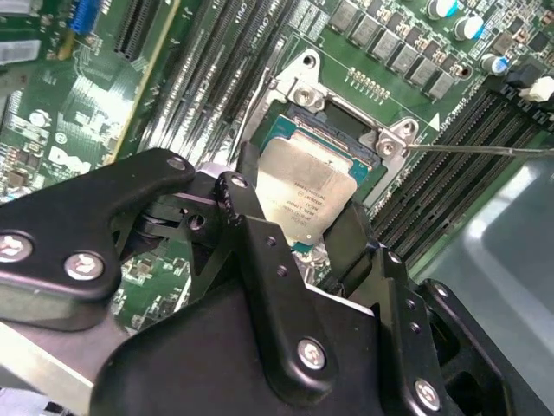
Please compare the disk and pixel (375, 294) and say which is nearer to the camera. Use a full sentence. I don't see the disk anywhere in the frame.
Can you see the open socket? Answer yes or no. yes
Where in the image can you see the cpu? (307, 190)
